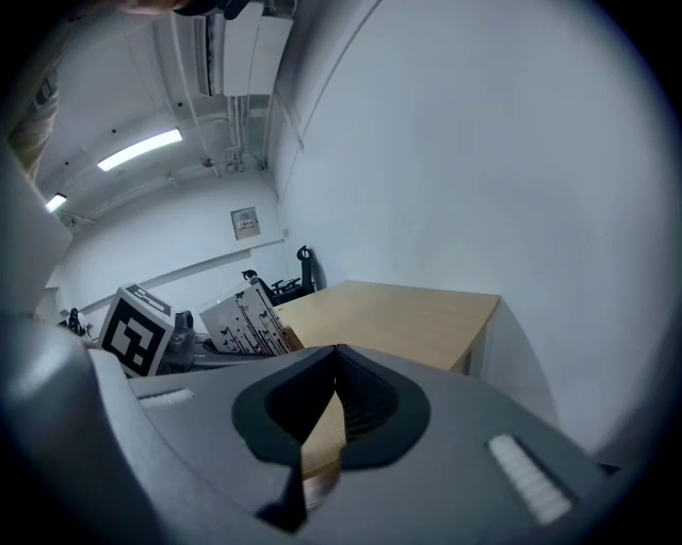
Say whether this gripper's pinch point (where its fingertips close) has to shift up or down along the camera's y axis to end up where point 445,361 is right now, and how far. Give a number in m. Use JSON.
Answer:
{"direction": "down", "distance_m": 0.123}

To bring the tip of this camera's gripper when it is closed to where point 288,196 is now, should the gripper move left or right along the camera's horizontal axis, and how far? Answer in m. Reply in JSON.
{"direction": "left", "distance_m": 0.690}

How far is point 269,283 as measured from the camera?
2.83 m

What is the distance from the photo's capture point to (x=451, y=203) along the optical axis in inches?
17.52

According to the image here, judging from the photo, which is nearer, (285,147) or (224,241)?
(285,147)

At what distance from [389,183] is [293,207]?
5.550ft

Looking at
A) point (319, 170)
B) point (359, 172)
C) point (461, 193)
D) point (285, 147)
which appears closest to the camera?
point (461, 193)

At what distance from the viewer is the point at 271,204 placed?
2796mm

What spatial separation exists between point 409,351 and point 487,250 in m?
0.38

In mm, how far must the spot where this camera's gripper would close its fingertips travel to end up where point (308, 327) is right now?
525

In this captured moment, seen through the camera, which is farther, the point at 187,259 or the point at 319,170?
the point at 187,259

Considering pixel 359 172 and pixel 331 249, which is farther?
pixel 331 249

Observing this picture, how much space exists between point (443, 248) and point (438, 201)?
167 mm

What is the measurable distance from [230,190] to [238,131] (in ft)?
3.67

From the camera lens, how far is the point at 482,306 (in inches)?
14.17

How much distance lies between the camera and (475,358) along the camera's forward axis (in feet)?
1.31

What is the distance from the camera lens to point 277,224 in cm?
286.1

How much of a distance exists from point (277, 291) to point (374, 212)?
184.0cm

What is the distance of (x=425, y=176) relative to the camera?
49.3cm

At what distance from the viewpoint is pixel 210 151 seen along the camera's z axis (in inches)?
72.78

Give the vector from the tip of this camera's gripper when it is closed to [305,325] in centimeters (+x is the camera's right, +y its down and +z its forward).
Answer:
(-12.2, 17.3, 51.8)

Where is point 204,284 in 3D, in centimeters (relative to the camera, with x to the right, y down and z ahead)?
(-237.3, 27.7, 240.0)

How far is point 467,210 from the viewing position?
1.325ft

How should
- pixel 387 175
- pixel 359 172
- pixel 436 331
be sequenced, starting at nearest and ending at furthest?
1. pixel 436 331
2. pixel 387 175
3. pixel 359 172

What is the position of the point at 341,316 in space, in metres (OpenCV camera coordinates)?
(0.016, 0.184, 0.611)

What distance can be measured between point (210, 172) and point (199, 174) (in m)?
0.20

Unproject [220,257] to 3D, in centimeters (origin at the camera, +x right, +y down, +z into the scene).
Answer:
(-207.0, -21.5, 249.1)
